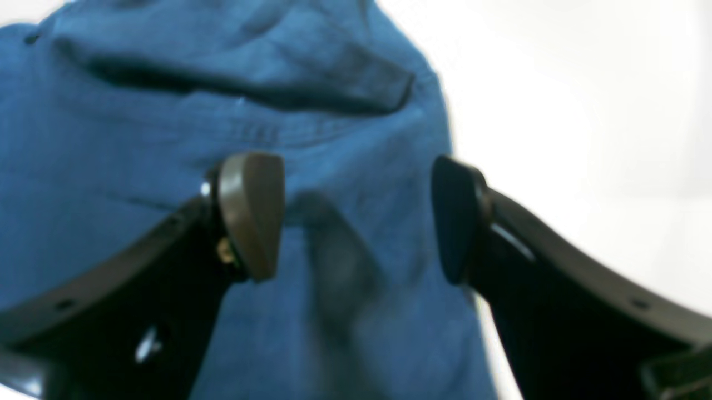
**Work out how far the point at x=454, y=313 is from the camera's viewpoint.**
I'd estimate 115 mm.

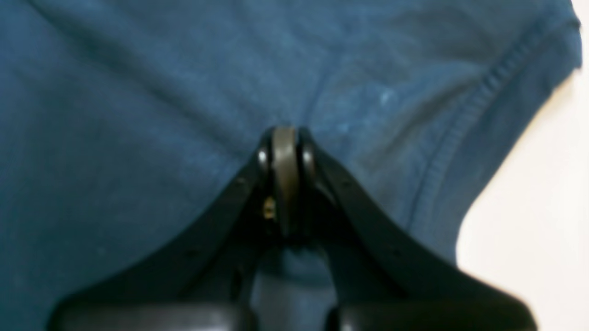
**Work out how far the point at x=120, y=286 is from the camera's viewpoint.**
I'd estimate 50 mm.

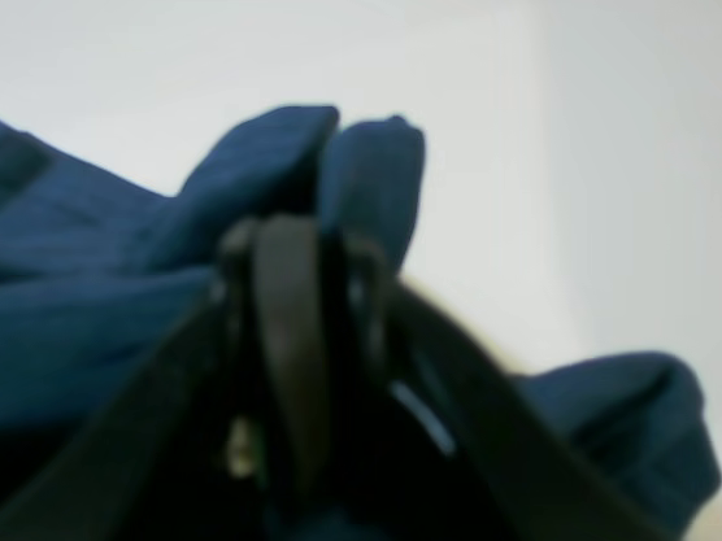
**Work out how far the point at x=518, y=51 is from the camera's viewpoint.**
I'd estimate 242 mm.

